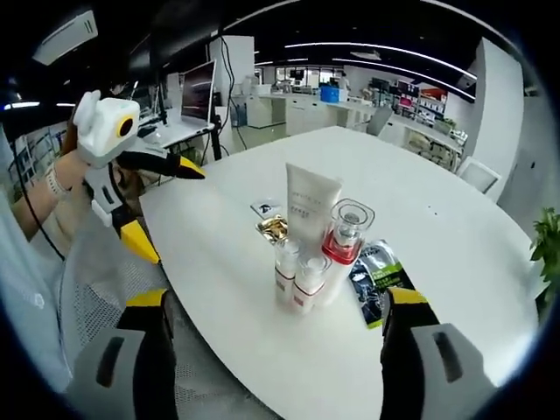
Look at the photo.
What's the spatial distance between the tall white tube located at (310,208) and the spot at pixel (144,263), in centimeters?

Close to 31.5 centimeters.

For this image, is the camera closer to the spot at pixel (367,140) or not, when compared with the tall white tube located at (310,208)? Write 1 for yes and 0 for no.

0

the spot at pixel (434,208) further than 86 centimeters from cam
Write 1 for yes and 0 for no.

0

